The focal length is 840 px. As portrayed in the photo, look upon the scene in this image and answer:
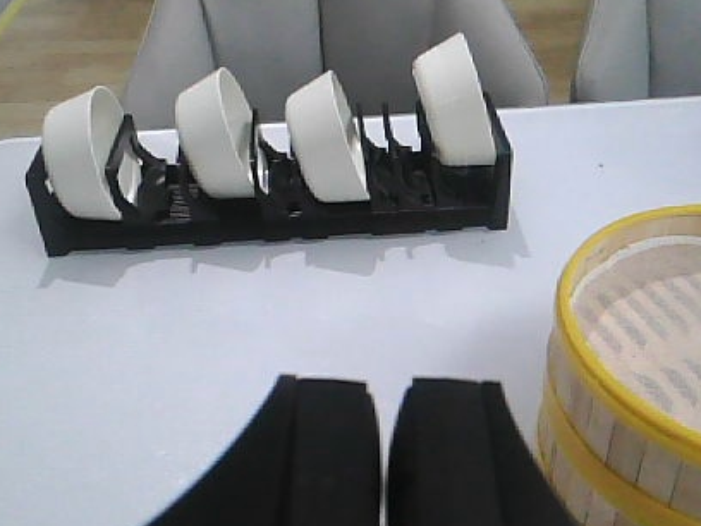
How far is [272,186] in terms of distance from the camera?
0.75 m

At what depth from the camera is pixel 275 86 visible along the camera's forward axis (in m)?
1.01

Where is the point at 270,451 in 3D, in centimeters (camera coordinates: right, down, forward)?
(-0.9, 2.1, 9.4)

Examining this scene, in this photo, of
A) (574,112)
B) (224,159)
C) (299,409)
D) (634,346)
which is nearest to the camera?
(299,409)

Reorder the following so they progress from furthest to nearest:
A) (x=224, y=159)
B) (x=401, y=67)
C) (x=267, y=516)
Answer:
(x=401, y=67)
(x=224, y=159)
(x=267, y=516)

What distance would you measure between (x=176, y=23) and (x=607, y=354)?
0.66m

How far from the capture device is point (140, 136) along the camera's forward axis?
0.90 meters

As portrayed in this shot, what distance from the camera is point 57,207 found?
0.71 metres

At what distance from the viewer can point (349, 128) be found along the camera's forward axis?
0.74 metres

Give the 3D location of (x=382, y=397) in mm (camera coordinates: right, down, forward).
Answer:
(22, 94, 586)

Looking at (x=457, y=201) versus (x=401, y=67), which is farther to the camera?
(x=401, y=67)

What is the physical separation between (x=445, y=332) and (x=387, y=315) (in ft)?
0.16

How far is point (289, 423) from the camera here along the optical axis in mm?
101

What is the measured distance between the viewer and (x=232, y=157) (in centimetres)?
69.5

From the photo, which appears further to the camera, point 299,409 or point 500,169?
point 500,169

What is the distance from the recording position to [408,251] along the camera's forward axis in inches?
28.29

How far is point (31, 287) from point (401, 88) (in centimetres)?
50.4

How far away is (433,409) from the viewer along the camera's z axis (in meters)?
0.10

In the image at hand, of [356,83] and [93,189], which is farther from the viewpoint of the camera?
[356,83]

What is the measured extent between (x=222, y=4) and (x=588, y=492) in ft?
2.35

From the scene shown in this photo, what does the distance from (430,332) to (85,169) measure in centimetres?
30.6

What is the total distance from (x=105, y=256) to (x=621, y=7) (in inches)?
26.09

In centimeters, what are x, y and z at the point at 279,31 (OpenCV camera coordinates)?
(-8.4, -27.3, 99.9)
